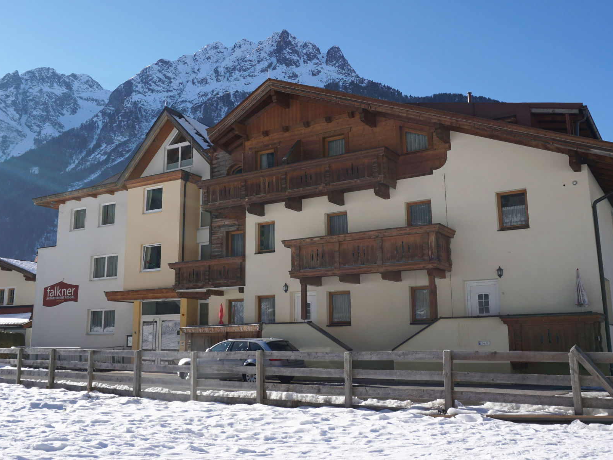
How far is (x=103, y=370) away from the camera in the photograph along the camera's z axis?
77.7 feet

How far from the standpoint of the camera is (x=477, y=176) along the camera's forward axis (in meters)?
21.6

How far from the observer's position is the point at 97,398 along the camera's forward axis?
49.9 ft

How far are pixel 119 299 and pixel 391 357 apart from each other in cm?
2135

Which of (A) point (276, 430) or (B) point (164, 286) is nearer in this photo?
(A) point (276, 430)

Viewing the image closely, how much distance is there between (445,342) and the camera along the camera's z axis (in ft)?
66.0

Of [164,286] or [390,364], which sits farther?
[164,286]

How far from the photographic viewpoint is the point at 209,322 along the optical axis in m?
28.2

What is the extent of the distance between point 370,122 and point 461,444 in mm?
16700

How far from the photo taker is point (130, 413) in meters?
12.5

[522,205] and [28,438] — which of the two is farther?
[522,205]

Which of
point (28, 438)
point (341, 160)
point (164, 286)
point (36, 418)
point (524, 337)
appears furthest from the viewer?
point (164, 286)

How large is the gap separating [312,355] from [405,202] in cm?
1102

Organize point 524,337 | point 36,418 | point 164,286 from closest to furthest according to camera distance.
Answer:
point 36,418, point 524,337, point 164,286

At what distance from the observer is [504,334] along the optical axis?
1955 centimetres

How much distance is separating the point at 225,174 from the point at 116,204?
781 cm

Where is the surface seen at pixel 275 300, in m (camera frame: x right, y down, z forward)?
(-1.23, 2.81, 25.13)

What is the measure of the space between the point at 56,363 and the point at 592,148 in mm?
16622

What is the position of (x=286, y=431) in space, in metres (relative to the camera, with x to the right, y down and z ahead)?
(-0.32, 3.24, 10.17)

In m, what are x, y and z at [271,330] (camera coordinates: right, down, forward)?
(-1.34, 3.79, 23.81)

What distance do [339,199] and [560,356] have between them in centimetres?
1423

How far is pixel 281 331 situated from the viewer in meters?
23.4

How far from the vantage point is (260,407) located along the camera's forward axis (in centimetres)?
1250
